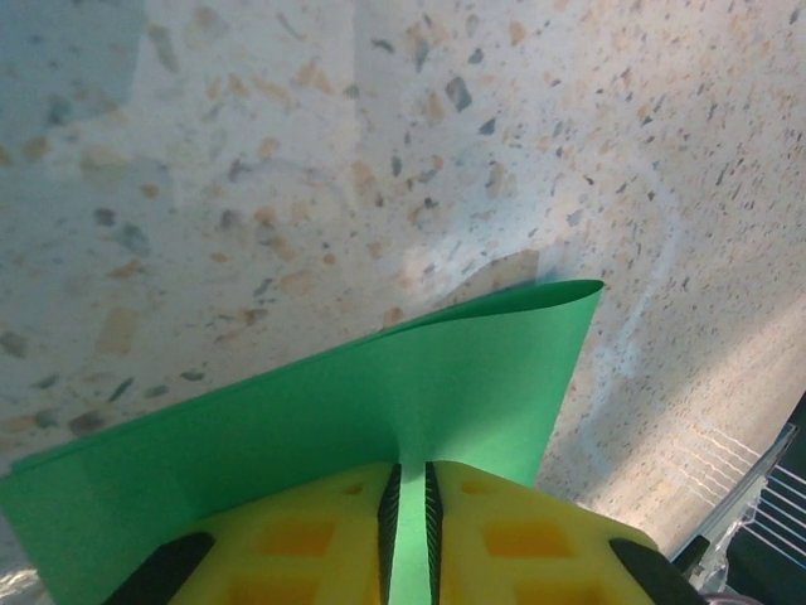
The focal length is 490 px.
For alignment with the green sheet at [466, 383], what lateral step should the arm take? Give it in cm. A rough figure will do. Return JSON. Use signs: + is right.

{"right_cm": 1}

